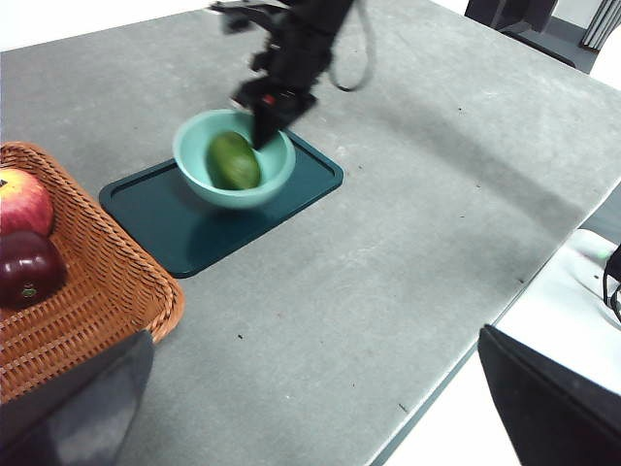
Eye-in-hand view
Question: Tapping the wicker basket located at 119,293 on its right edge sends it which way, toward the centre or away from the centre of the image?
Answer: away from the centre

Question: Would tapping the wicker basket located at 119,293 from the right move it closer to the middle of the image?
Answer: no

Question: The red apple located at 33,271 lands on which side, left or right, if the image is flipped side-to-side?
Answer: right

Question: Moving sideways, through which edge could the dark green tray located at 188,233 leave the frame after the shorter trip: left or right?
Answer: left

